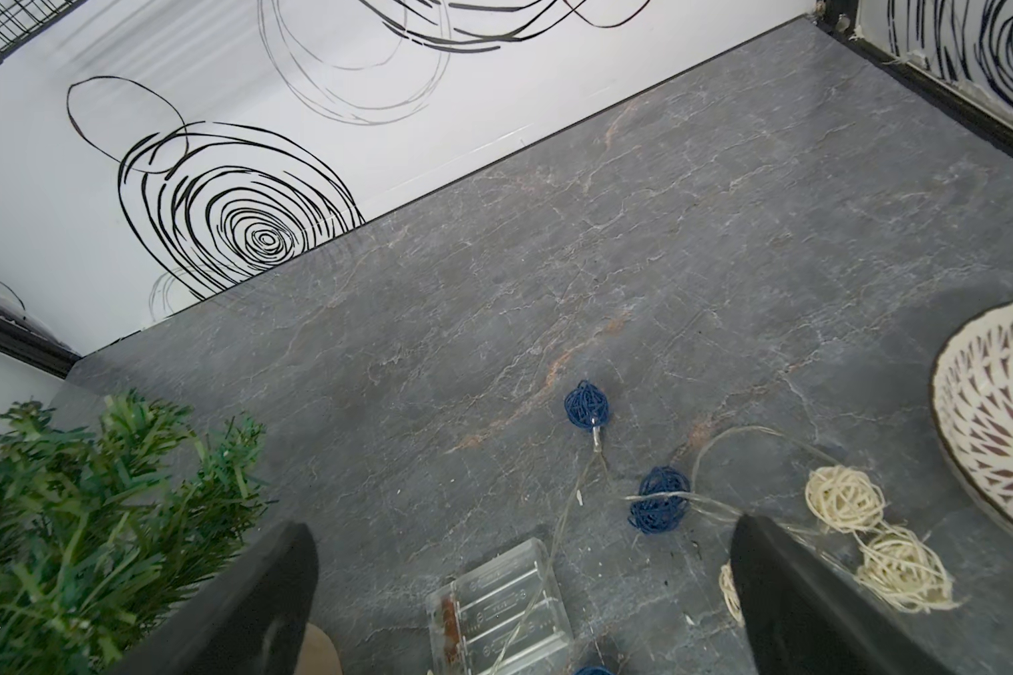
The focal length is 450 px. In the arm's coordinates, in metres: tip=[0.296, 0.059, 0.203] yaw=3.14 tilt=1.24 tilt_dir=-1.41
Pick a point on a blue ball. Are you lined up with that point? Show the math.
Blue ball: at (654, 515)
Going straight down, the gripper lands at: (682, 647)
Gap right in the image ~ -0.001 m
Gap up in the image ~ 0.055 m
Image right, in the arm's axes = (cos(yaw), sin(yaw)) = (cos(3.14), sin(3.14)) = (-1.000, 0.002)
Image up, in the arm's axes = (-sin(yaw), cos(yaw)) = (-0.002, -1.000)
Move = gap right * image right + gap up * image up = -0.001 * (-1.000, 0.002) + 0.055 * (-0.002, -1.000) = (0.001, -0.055) m
New position = tip + move = (0.296, 0.059) + (0.001, -0.055) = (0.297, 0.004) m
Distance to move = sqrt(0.001**2 + (-0.055)**2) = 0.055 m
Lined up (within 0.02 m)? 0.055 >= 0.02, so no
